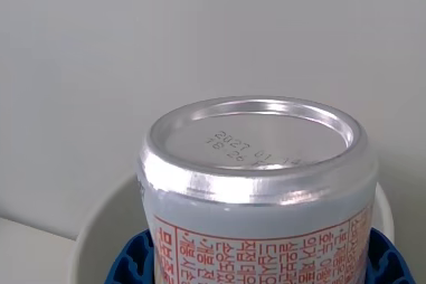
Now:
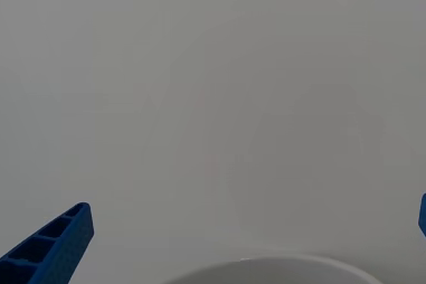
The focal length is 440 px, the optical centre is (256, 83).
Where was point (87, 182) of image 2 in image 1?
[67, 57]
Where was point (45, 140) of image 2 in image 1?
[14, 12]
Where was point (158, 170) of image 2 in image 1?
[136, 50]
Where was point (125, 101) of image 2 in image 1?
out of view
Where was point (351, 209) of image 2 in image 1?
[342, 104]
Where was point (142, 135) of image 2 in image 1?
[114, 13]
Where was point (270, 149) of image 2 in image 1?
[253, 36]
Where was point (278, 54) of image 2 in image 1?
out of view
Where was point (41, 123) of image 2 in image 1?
out of view
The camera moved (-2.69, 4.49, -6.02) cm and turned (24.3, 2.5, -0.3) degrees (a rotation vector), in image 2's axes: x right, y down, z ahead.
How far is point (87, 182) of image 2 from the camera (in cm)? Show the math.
Same point in image 1: (67, 57)
Lens distortion: small
Without the rotation = (67, 57) rotated by (-24.3, -2.5, 0.3) degrees = (29, 252)
Disparity in y = 252 - 182 = 70 px
Pixels from centre = 252 - 83 = 169 px
Depth = (focal length * move down - pixels from centre * move ahead) / disparity = (440 * 4.49 - 169 * (-6.02)) / 70 = (1975.6 - (-1017.38)) / 70 = 2992.98 / 70 = 42.8 cm
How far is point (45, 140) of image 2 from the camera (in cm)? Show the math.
Same point in image 1: (14, 12)
Lens distortion: small
Without the rotation = (14, 12) rotated by (-24.3, -2.5, 0.3) degrees = (-18, 201)
Disparity in x = -18 - 45 = -63 px
Pixels from centre = -18 - 256 = -274 px
Depth = (focal length * move right - pixels from centre * move ahead) / disparity = (440 * (-2.69) - (-274) * (-6.02)) / (-63) = (-1183.6 - 1649.48) / (-63) = -2833.08 / (-63) = 45.0 cm
